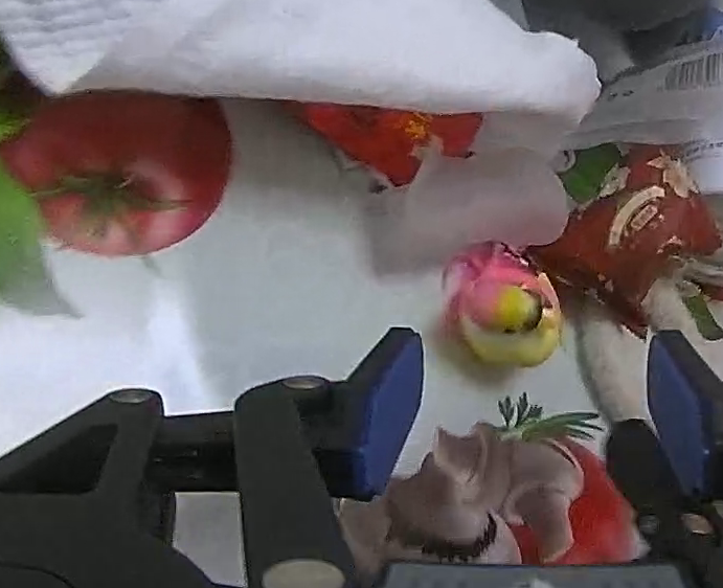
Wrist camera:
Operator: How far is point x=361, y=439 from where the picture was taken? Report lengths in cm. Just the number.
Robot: 10
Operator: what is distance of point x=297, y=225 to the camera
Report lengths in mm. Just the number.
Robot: 226
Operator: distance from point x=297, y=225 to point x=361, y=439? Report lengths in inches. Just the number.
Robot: 5
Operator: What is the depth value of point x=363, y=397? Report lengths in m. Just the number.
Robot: 0.11
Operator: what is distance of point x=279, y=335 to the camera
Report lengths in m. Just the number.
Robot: 0.21
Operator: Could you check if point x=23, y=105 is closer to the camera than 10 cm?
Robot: No
